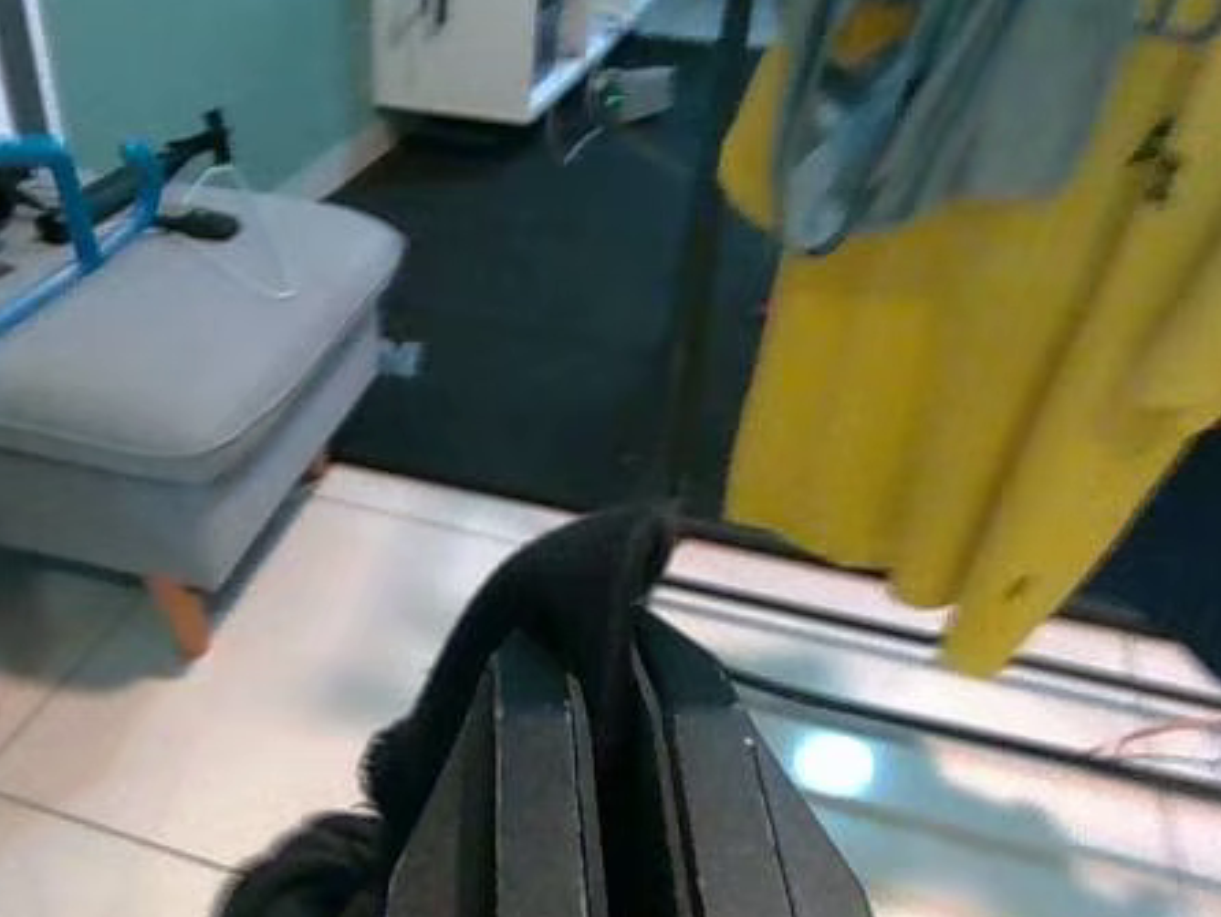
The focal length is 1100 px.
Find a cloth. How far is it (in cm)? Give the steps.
Pixel: (1019, 23)
Endpoints: (787, 56), (1118, 56)
Apparent span = 1118 - 787 = 331 px
Actual span ≈ 18.9 cm
Distance = focal length * actual span / apparent span = 1100 * 18.9 / 331 = 62.8 cm
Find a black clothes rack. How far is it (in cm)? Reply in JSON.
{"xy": [699, 258], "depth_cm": 89.7}
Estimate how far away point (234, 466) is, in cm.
94.7
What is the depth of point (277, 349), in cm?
97.5
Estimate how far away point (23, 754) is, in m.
1.010
